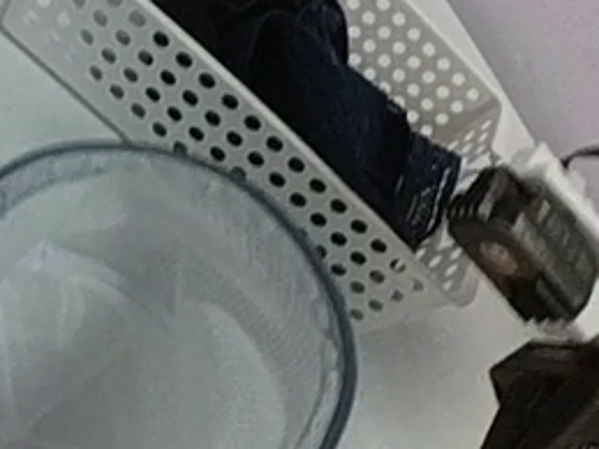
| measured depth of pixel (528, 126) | 80.4 cm |
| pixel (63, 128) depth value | 39.2 cm |
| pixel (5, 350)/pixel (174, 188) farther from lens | Pixel (174, 188) |
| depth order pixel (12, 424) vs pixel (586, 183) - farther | Pixel (586, 183) |
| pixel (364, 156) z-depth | 40.9 cm |
